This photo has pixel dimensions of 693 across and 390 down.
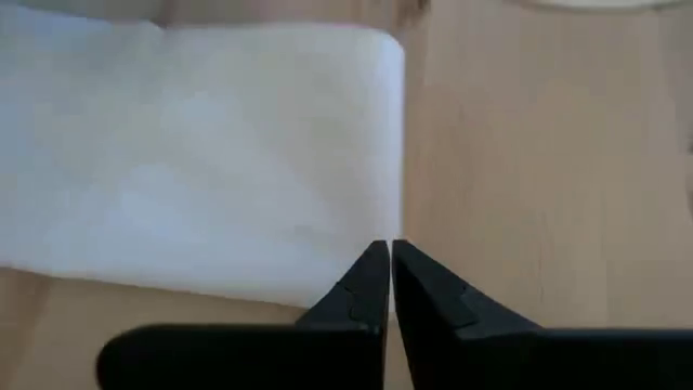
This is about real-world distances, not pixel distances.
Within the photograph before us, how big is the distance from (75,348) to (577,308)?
206mm

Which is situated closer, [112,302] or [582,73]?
[112,302]

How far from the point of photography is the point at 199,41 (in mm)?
178

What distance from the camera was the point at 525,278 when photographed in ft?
0.509

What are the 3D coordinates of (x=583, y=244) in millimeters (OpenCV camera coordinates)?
(109, 21, 163)

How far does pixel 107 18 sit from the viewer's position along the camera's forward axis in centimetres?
17.8

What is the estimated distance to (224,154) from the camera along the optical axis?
15.9 centimetres

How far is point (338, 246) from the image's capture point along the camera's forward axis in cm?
15.1

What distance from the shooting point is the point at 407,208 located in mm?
161

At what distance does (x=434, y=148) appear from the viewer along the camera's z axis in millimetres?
172

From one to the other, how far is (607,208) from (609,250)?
21 millimetres

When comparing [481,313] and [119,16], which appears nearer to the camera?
[481,313]

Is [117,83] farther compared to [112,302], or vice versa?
[117,83]

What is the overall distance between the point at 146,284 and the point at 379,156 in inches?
4.44

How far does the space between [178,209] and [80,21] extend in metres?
0.117

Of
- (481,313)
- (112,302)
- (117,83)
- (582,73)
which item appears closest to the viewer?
(481,313)

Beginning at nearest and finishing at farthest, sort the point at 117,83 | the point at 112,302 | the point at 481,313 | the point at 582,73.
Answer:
the point at 481,313 < the point at 112,302 < the point at 117,83 < the point at 582,73

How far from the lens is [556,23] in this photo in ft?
0.684

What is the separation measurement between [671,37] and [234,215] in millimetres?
277

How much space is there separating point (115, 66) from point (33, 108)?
4.0cm

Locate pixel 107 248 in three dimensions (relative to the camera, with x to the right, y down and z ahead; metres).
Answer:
(-0.100, 0.020, 0.143)

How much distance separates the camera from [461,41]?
0.196 m

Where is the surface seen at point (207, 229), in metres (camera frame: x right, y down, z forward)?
(-0.061, 0.013, 0.149)
